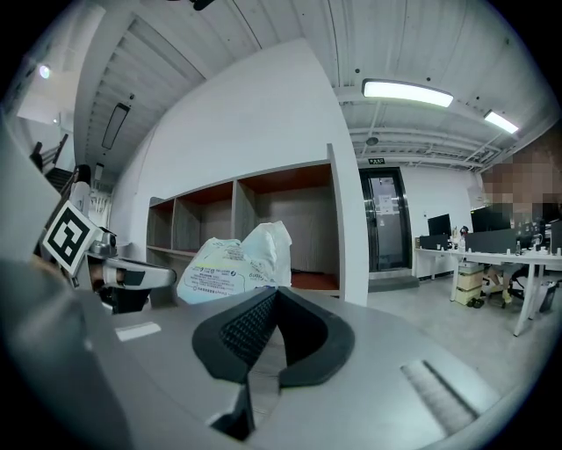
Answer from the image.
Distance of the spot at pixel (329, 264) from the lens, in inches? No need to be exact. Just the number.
14
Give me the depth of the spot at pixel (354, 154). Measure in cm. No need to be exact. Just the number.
37
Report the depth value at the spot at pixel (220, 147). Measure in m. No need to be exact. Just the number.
0.55
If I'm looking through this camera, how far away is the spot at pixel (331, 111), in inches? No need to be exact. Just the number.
16
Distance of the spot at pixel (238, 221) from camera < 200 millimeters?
No.
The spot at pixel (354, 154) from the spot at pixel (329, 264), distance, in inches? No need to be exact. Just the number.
14
